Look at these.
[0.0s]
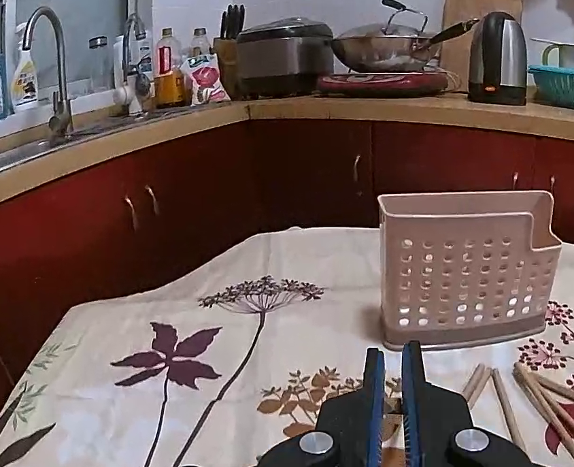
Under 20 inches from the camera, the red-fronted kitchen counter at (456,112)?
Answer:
No.
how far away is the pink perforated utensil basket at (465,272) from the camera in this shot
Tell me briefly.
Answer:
Roughly 14.1 inches.
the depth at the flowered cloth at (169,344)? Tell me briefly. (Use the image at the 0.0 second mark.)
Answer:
17.8 inches from the camera.
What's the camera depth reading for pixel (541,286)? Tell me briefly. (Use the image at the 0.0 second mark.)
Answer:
The camera is 14.3 inches from pixel (541,286).
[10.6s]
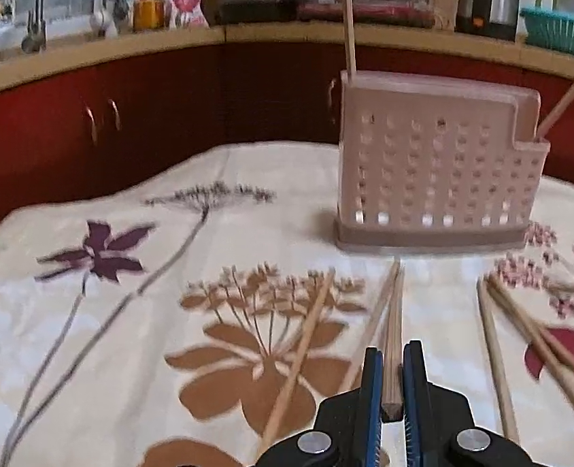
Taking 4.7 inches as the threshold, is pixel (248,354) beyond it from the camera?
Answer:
Yes.
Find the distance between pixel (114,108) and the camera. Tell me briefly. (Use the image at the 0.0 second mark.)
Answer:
50.4 inches or so.
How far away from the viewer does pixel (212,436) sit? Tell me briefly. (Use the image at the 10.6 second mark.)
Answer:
I'd say 8.0 inches.
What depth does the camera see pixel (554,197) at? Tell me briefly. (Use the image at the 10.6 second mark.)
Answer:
Its depth is about 18.5 inches.
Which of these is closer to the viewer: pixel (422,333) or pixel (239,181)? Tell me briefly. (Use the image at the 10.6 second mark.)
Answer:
Pixel (422,333) is closest.
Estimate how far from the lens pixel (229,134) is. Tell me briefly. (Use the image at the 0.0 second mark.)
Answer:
41.0 inches.
